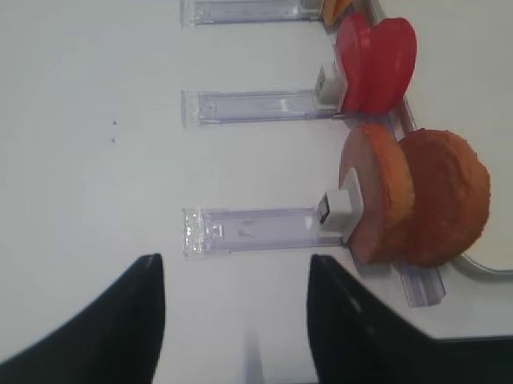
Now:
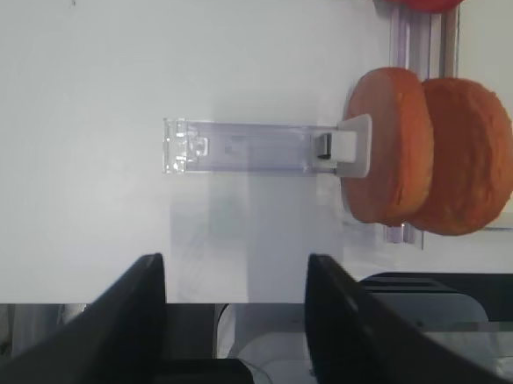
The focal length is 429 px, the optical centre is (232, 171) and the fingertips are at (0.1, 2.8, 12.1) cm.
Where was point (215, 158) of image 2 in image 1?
[230, 240]
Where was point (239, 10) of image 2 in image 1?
[240, 135]
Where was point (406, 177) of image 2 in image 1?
[389, 182]
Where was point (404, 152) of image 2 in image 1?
[381, 163]
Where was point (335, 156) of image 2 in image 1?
[334, 208]
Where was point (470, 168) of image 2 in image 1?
[447, 180]
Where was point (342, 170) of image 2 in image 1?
[346, 231]
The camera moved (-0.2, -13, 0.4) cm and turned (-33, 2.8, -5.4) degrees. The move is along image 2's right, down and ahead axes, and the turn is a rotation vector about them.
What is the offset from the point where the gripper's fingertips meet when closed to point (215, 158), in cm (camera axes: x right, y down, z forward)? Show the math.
Match in image 1: (230, 240)
Lens distortion: small
Without the rotation = (230, 240) rotated by (33, -2.8, 5.4) degrees = (213, -20)
Parallax in y = -20 − 158 = -178 px
Pixels from centre = -20 − 171 = -191 px
Depth = (focal length × move down − pixels from centre × move ahead) / parallax = (429 × (-13) − (-191) × 0.4) / (-178) = (-5577 − (-76.4)) / (-178) = -5500.6 / (-178) = 30.9 cm
Right of the camera = (x − centre x) × depth / focal length = (215 − 232) × 30.9 / 429 = -1.2 cm
Down from the camera = (y − centre y) × depth / focal length = (158 − 171) × 30.9 / 429 = -0.9 cm
From the fingertips = (right, down, depth) − fingertips = (-1.2, -0.9, 30.9) − (0.1, 2.8, 12.1) = (-1.3, -3.7, 18.8) cm
Would the fingertips close on that exact spot? no
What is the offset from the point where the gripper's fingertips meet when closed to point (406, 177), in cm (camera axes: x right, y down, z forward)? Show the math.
Match in image 1: (389, 182)
Lens distortion: small
Without the rotation = (389, 182) rotated by (33, -2.8, 5.4) degrees = (399, -72)
Parallax in y = -72 − 177 = -249 px
Pixels from centre = -72 − 171 = -243 px
Depth = (focal length × move down − pixels from centre × move ahead) / parallax = (429 × (-13) − (-243) × 0.4) / (-249) = (-5577 − (-97.2)) / (-249) = -5479.8 / (-249) = 22.0 cm
Right of the camera = (x − centre x) × depth / focal length = (406 − 232) × 22.0 / 429 = 8.9 cm
Down from the camera = (y − centre y) × depth / focal length = (177 − 171) × 22.0 / 429 = 0.3 cm
From the fingertips = (right, down, depth) − fingertips = (8.9, 0.3, 22.0) − (0.1, 2.8, 12.1) = (8.8, -2.5, 9.9) cm
Would the fingertips close on that exact spot? no
